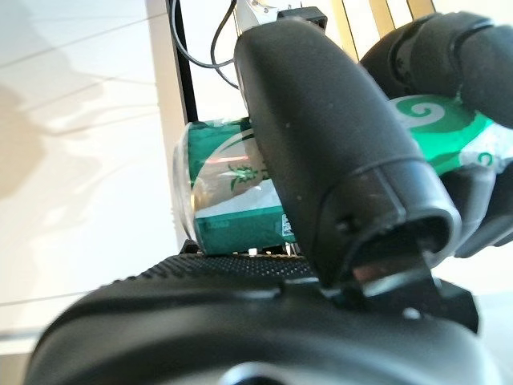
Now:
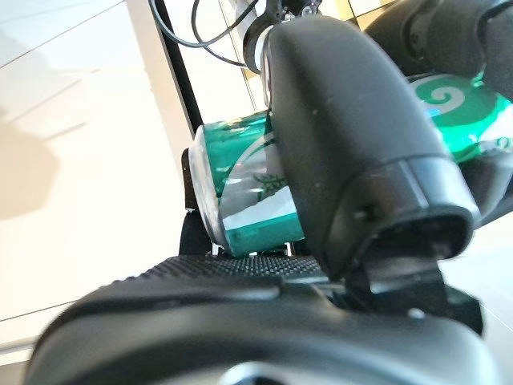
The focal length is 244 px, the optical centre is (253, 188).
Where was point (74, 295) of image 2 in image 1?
[52, 288]
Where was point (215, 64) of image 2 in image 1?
[223, 84]
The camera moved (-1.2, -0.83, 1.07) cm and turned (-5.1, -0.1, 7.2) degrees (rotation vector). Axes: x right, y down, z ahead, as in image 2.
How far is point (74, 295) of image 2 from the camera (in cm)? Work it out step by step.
In image 1: (52, 288)
Lens distortion: small
Corrected for the turn = (52, 288) rotated by (5.1, 0.1, -7.2) degrees = (72, 287)
Shift in y = 287 - 295 = -8 px, too small to triangulate
Depth by eye ≈ 36.6 cm
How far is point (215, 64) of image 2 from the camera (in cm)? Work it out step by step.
In image 1: (223, 84)
Lens distortion: small
Corrected for the turn = (223, 84) rotated by (5.1, 0.1, -7.2) degrees = (207, 62)
Shift in x = 207 - 215 = -8 px, too small to triangulate
Depth by eye ≈ 32.7 cm
